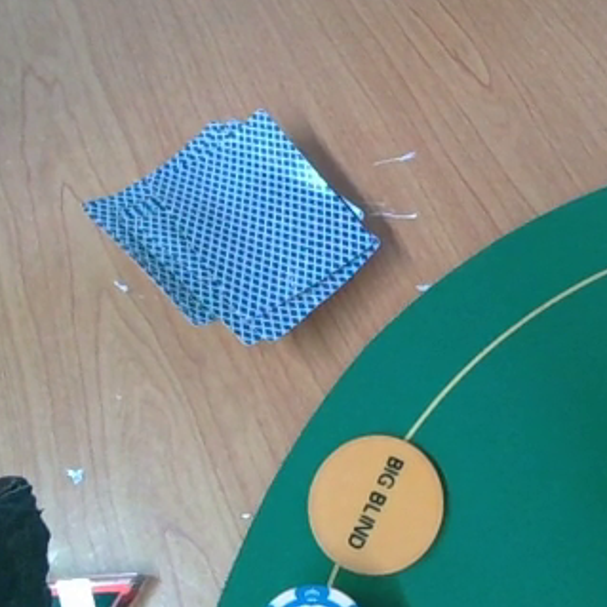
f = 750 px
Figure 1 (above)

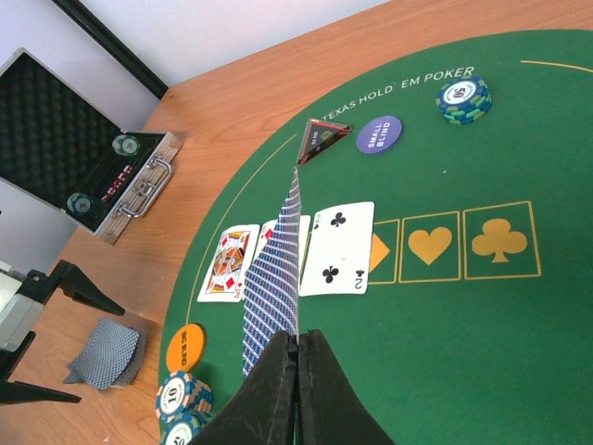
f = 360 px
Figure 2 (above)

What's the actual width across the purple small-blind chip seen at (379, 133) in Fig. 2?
Roughly 4.7 cm
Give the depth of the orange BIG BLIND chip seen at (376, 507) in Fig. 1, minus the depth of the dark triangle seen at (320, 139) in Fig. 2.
-13.0 cm
